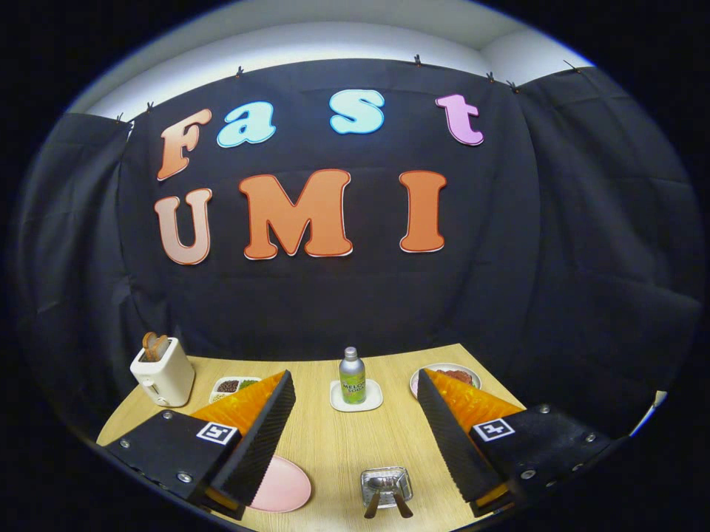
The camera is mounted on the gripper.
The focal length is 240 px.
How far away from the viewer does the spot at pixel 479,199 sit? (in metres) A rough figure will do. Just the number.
0.75
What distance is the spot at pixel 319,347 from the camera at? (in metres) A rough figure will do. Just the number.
0.84
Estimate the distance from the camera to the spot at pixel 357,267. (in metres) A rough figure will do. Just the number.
0.79
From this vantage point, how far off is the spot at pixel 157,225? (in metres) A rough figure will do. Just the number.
0.72
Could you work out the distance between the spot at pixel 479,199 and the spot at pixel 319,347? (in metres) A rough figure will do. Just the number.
0.85
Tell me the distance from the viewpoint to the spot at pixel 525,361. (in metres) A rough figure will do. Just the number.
0.75
